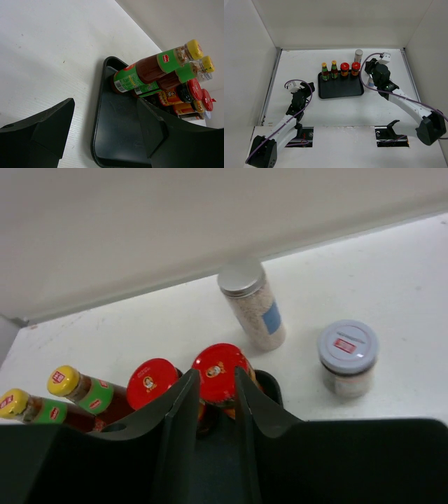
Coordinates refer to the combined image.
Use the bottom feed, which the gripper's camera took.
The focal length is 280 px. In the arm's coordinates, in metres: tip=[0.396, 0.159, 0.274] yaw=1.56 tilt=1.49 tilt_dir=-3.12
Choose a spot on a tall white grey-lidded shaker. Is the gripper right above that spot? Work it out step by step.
Tall white grey-lidded shaker: at (251, 304)
Spot straight below the gripper: (295, 462)
Gap right in the image ≈ -0.008 m
Gap up in the image ≈ 0.161 m
Image right, in the arm's axes = (cos(yaw), sin(yaw)) = (cos(1.56), sin(1.56)) = (0.011, 1.000)
Image up, in the arm's axes = (-sin(yaw), cos(yaw)) = (-1.000, 0.011)
Move = gap right · image right + gap up · image up = -0.008 · (0.011, 1.000) + 0.161 · (-1.000, 0.011) = (-0.161, -0.006) m
New position = tip + move = (0.396, 0.159) + (-0.161, -0.006) = (0.235, 0.153) m
Length of the move = √((-0.161)² + (-0.006)²) = 0.161 m
Lined up (within 0.02 m)? 0.161 ≥ 0.02, so no
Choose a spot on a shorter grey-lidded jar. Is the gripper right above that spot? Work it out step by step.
Shorter grey-lidded jar: at (348, 357)
Spot straight below the gripper: (295, 462)
Gap right in the image ≈ 0.084 m
Gap up in the image ≈ 0.079 m
Image right, in the arm's axes = (cos(yaw), sin(yaw)) = (cos(1.56), sin(1.56)) = (0.011, 1.000)
Image up, in the arm's axes = (-sin(yaw), cos(yaw)) = (-1.000, 0.011)
Move = gap right · image right + gap up · image up = 0.084 · (0.011, 1.000) + 0.079 · (-1.000, 0.011) = (-0.078, 0.085) m
New position = tip + move = (0.396, 0.159) + (-0.078, 0.085) = (0.318, 0.244) m
Length of the move = √((-0.078)² + 0.085²) = 0.115 m
Lined up (within 0.02 m)? 0.115 ≥ 0.02, so no
